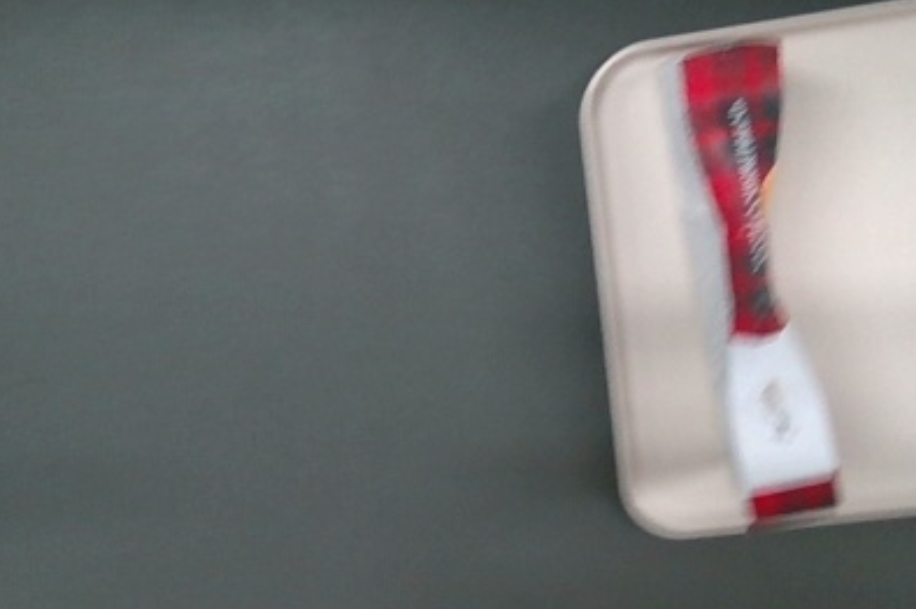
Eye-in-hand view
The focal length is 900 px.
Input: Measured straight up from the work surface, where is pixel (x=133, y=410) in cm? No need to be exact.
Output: 0 cm
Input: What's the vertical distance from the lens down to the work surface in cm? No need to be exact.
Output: 50 cm
